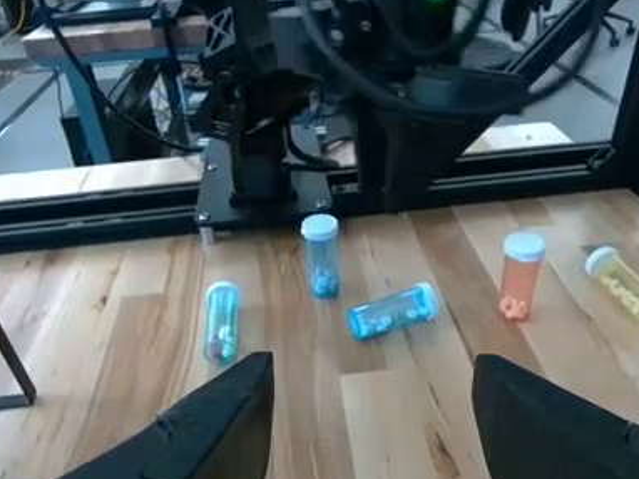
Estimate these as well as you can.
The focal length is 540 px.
**Question:** With x increasing rightward in the image, would sorting the list [the pink bottle near (522,247), the blue bottle near (322,223)] by descending x leave it unchanged?
**Answer:** yes

**Question:** If a visual-servo error is the blue bottle near (322,223)'s pixel position minus the pink bottle near (522,247)'s, does the x part of that error point left or right?
**Answer:** left

